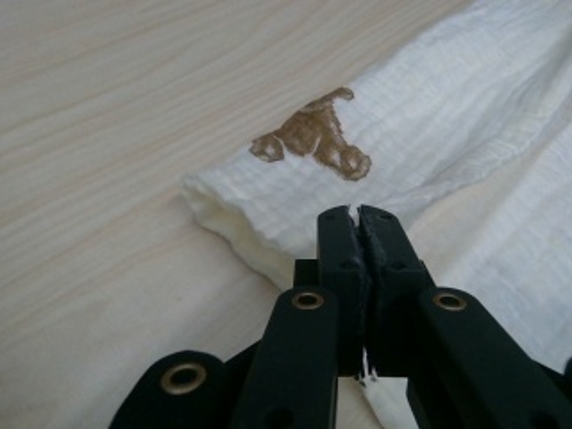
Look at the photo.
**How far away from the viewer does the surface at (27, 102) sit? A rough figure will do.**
about 0.22 meters

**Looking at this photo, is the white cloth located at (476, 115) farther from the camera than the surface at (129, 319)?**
yes

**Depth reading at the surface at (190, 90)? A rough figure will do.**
about 0.23 meters

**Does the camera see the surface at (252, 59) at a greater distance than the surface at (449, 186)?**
yes

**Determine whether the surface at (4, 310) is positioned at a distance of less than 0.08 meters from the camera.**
no

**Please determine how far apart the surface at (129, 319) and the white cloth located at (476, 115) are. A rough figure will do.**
about 0.21 meters

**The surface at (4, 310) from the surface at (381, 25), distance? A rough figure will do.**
about 0.27 meters

